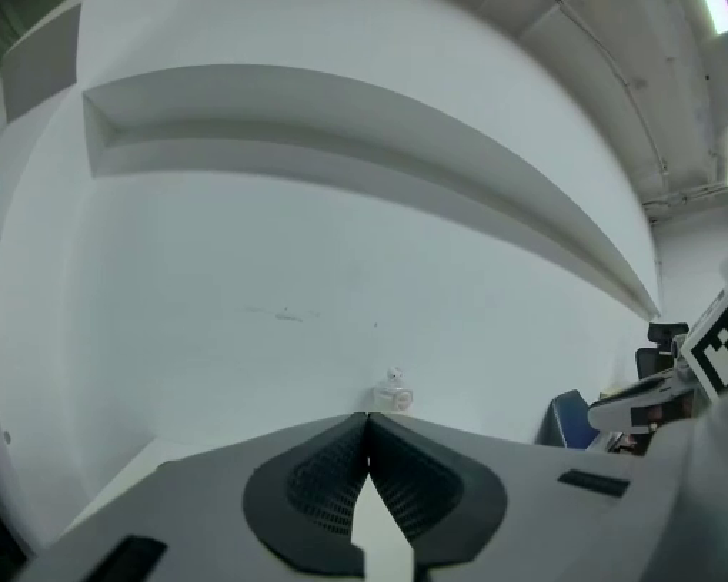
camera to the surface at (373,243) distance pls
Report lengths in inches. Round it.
16 inches

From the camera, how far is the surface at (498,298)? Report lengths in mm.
499 millimetres

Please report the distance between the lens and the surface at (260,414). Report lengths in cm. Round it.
33 centimetres

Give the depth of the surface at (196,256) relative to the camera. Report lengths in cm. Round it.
33 centimetres

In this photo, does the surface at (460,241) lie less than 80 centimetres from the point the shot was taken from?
yes

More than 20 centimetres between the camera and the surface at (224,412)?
yes

